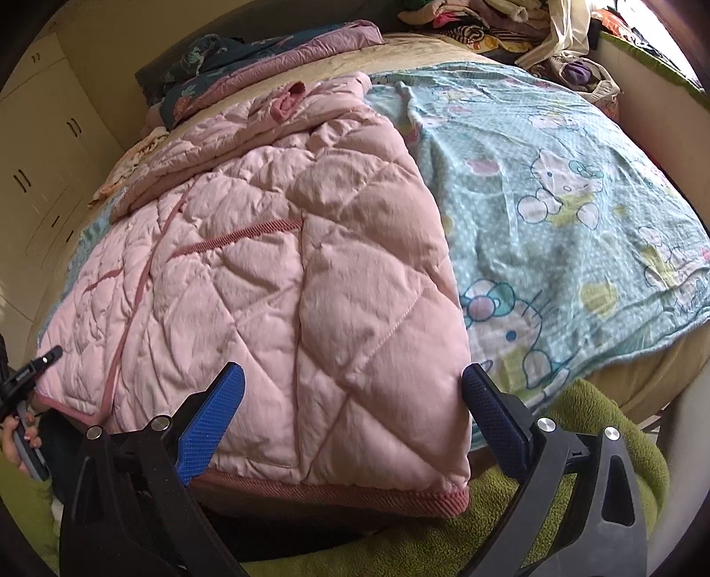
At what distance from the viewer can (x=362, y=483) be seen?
0.321 ft

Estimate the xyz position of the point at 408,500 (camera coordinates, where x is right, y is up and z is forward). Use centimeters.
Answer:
(2.3, -8.8, 8.8)

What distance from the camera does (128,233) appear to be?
0.301 m

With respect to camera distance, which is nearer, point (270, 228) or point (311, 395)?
point (311, 395)

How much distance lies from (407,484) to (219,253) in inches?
7.51

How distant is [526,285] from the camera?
142 mm

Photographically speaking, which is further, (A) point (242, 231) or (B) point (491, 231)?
(A) point (242, 231)

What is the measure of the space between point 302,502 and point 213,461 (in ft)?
0.186

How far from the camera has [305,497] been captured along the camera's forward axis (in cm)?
10.6

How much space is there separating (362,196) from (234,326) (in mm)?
116

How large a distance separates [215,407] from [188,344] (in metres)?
0.087

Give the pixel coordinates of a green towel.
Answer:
(642, 462)

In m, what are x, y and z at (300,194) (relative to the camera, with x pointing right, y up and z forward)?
(-0.041, 0.075, 0.198)

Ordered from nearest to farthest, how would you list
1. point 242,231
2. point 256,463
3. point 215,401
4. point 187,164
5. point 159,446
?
point 159,446 < point 215,401 < point 256,463 < point 242,231 < point 187,164

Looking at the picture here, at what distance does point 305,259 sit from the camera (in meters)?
0.165

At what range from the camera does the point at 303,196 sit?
194 millimetres

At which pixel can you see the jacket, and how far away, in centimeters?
(266, 266), 16.8 centimeters

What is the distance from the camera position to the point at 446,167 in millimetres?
197

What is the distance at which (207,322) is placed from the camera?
0.155 metres
